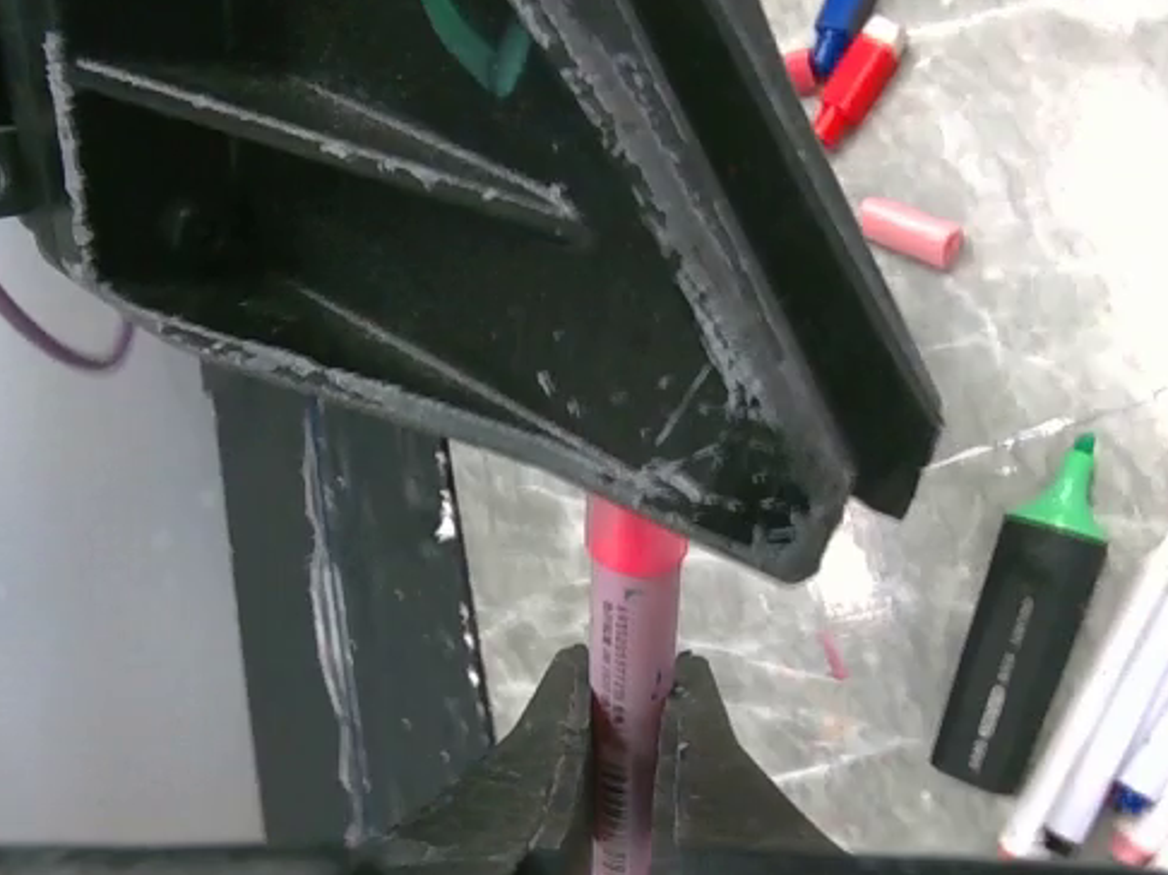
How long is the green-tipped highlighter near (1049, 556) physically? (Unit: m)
0.098
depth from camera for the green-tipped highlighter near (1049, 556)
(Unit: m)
0.247
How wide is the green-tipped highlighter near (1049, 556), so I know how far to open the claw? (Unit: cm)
2.5
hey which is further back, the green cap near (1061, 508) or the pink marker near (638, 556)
green cap
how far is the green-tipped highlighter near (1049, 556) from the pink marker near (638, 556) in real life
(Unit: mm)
172
